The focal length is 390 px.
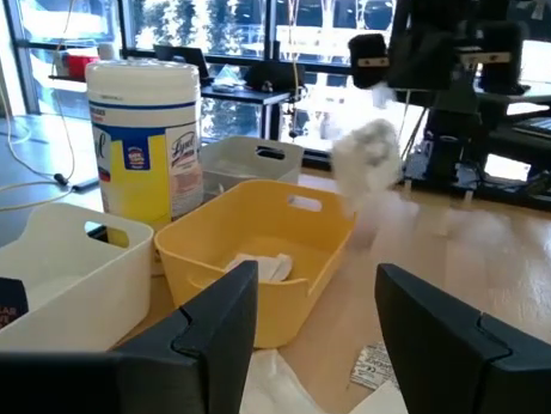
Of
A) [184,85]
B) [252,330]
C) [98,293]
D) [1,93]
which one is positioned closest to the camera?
[252,330]

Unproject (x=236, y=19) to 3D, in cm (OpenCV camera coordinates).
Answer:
(-35.0, -166.6, 345.0)

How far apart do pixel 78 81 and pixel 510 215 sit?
2462 mm

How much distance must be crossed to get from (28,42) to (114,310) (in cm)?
516.8

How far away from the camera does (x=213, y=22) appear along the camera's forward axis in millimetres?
3522

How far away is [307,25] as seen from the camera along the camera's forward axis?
330.5cm

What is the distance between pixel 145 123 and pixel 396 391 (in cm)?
30.6

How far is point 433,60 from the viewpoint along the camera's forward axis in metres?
0.394

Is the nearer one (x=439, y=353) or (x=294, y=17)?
(x=439, y=353)

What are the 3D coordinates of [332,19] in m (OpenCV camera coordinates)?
(0.480, -1.561, 3.221)

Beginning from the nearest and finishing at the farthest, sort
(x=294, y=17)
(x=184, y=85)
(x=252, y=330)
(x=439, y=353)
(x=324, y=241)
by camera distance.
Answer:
(x=439, y=353)
(x=252, y=330)
(x=184, y=85)
(x=324, y=241)
(x=294, y=17)

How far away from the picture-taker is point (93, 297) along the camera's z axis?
278 millimetres

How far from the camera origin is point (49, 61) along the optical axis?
4319 mm

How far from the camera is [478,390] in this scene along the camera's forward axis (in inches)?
2.34

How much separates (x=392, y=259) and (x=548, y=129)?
65.7 centimetres

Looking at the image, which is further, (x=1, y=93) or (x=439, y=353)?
(x=1, y=93)

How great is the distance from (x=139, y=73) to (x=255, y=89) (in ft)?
6.682

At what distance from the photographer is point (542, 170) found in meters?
0.862

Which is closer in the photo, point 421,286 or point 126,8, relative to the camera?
point 421,286

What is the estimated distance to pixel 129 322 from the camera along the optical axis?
33.3 centimetres

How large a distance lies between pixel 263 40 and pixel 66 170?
1.984m

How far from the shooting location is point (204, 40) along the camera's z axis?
3.599 m

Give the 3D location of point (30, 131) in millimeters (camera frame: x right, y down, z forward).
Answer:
(-2517, -780, 3985)
